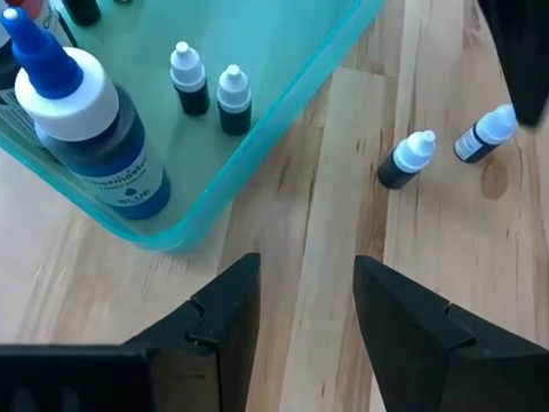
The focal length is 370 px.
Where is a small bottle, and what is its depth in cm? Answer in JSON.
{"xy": [408, 158], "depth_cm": 19.1}
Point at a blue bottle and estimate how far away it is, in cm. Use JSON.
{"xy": [80, 109], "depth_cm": 11.8}
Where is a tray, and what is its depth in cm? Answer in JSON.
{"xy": [286, 38], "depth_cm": 25.1}
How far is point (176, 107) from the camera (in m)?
0.23
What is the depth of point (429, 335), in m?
0.07
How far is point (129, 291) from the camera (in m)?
0.19
